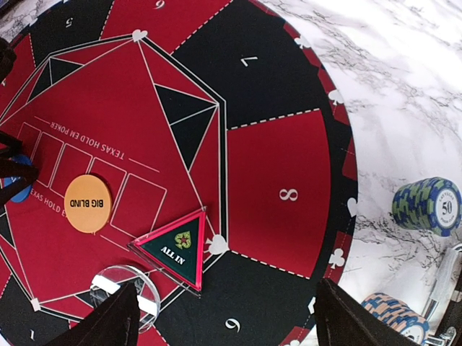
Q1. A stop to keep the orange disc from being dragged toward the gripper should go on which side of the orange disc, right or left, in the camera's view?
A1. Right.

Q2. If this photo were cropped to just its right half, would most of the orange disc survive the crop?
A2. No.

